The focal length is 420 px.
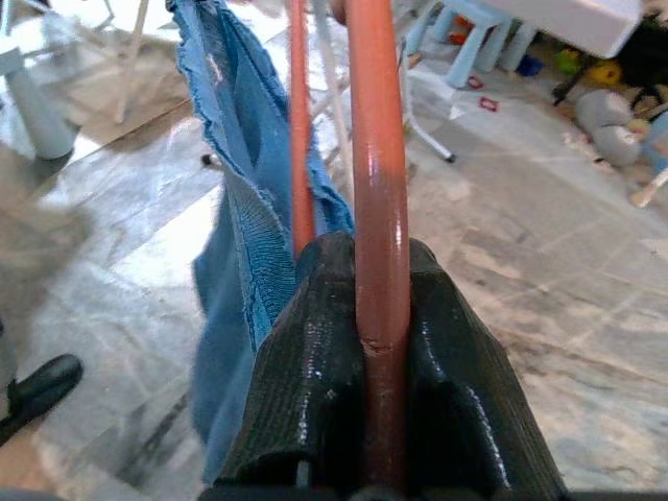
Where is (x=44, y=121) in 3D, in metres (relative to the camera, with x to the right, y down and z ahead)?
(-0.683, -0.295, 1.011)

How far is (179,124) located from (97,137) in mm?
218

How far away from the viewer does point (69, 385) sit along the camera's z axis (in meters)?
0.80

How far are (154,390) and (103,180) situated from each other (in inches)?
22.27

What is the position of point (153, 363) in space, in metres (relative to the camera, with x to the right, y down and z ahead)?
(-0.361, 0.237, 0.860)

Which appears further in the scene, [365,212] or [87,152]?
[87,152]

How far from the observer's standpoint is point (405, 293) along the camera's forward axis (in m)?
0.06

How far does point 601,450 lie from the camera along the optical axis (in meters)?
0.96

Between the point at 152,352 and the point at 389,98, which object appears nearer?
the point at 389,98

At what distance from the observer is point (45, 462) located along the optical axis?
2.399ft

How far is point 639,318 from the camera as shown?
3.989 feet

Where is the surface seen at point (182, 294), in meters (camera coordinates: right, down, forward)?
(-0.337, 0.109, 0.954)

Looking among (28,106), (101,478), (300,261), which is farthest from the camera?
(28,106)

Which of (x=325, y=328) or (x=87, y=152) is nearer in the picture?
(x=325, y=328)

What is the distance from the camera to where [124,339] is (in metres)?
0.88

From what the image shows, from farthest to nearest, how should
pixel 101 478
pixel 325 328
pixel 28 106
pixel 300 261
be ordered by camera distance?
pixel 28 106 > pixel 101 478 > pixel 300 261 > pixel 325 328

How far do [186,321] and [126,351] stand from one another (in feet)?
0.41

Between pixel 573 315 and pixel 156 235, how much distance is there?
3.655 feet

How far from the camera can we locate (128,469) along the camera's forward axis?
2.458 ft

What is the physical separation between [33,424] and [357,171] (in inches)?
36.75

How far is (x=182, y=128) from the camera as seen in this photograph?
1244 millimetres

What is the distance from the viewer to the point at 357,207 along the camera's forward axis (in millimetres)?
68

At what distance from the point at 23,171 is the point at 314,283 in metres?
1.25
